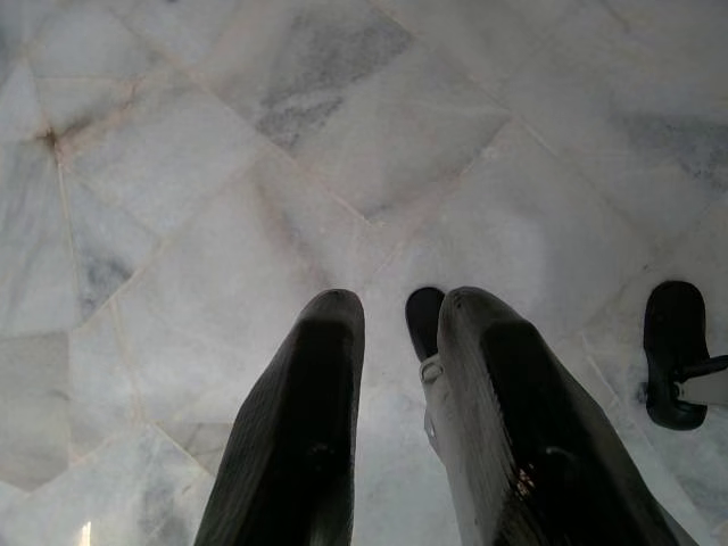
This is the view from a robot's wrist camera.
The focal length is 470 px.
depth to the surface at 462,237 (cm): 66.4
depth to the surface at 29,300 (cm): 75.6
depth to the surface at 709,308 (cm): 63.0
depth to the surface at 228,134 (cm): 70.8
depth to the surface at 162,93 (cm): 72.4
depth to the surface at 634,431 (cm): 64.0
